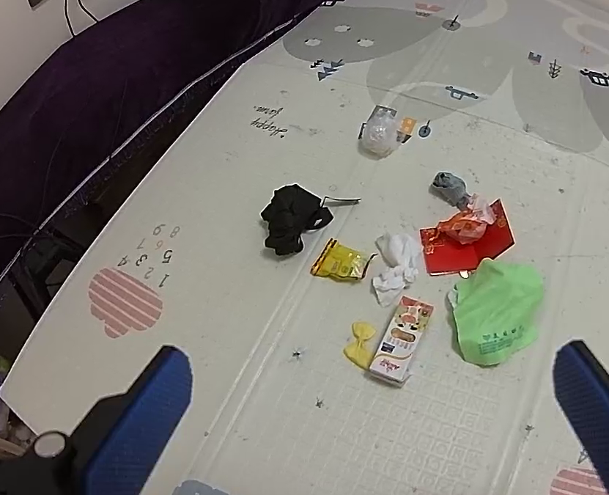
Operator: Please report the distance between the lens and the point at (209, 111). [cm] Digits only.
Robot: 91
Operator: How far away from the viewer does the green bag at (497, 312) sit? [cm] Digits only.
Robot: 59
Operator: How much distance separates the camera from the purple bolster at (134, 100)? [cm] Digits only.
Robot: 82
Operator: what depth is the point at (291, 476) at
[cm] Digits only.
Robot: 54
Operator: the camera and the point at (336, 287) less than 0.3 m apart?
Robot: no
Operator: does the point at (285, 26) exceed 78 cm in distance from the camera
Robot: yes
